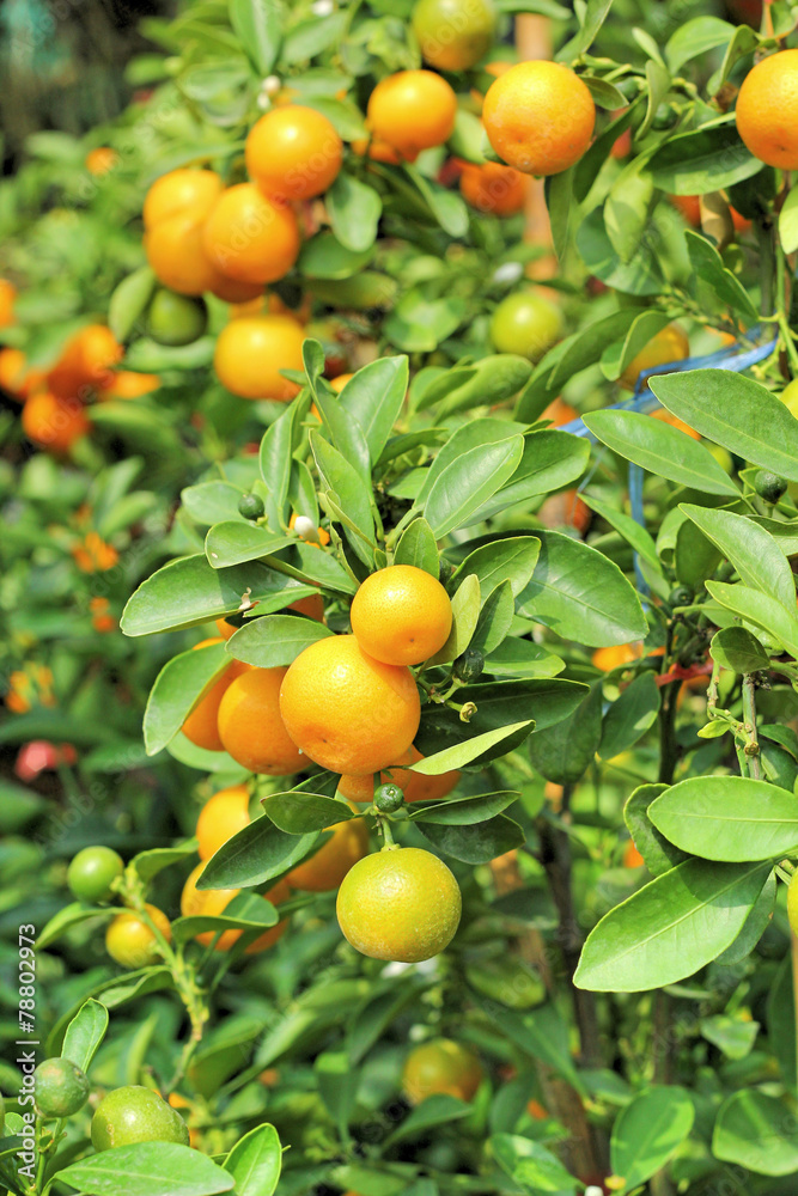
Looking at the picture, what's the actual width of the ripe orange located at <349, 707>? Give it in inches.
~1.7 inches

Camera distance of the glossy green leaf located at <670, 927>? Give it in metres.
~0.471 metres

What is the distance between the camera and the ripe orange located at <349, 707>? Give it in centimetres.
~48.8 centimetres

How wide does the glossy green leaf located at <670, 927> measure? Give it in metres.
~0.028 metres

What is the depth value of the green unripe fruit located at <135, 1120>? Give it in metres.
~0.491 metres

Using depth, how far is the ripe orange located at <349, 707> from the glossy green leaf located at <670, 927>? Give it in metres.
~0.112 metres

